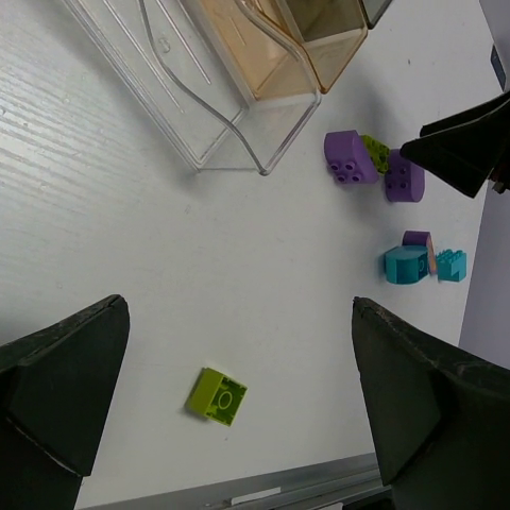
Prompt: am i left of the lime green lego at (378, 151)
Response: Yes

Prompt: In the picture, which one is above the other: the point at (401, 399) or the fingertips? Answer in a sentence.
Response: In the picture, the fingertips are above the point at (401, 399).

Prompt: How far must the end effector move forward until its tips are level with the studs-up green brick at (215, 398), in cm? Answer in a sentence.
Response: In the pointing direction, the distance still to close between the jaws and the studs-up green brick at (215, 398) is 3.3 cm.

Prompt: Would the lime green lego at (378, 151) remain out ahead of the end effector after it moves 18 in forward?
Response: No

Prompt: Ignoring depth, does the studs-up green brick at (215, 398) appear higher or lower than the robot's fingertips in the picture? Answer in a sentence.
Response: The studs-up green brick at (215, 398) is lower in the picture.

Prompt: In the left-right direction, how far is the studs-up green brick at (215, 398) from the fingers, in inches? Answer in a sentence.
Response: In the left-right direction, the studs-up green brick at (215, 398) is displaced from the claw by 0.9 in left.

